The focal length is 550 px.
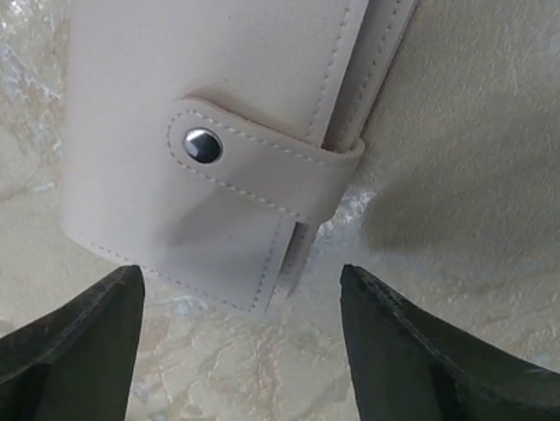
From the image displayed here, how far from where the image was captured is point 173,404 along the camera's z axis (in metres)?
0.223

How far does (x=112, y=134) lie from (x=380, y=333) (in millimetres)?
86

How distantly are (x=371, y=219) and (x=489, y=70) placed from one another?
0.049 meters

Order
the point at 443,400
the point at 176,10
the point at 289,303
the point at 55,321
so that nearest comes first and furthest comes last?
1. the point at 443,400
2. the point at 55,321
3. the point at 176,10
4. the point at 289,303

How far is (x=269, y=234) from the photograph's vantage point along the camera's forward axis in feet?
0.469

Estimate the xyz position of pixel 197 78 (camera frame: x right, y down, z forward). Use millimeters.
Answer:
(-19, -31, 127)

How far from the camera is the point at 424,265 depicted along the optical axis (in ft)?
0.512

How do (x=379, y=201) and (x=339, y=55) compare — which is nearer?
(x=339, y=55)

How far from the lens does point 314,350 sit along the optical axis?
0.605 feet

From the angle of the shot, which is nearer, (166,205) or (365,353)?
(365,353)

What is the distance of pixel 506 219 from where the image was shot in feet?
0.468

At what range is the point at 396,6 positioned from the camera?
0.407 ft

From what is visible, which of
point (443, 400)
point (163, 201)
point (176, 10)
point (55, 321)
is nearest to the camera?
point (443, 400)

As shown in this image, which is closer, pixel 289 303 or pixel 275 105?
pixel 275 105

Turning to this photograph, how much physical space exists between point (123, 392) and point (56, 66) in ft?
0.322

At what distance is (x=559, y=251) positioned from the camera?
0.143 meters

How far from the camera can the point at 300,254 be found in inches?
6.11

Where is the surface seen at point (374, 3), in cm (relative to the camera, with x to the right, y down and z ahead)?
(2.1, -4.7, 12.5)

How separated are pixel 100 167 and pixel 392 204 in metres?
0.081

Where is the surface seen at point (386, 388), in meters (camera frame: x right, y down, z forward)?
(0.020, 0.034, 0.106)

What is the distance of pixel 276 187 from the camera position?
0.135m

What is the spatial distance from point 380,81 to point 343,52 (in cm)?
2.1

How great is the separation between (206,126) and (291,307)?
0.241ft
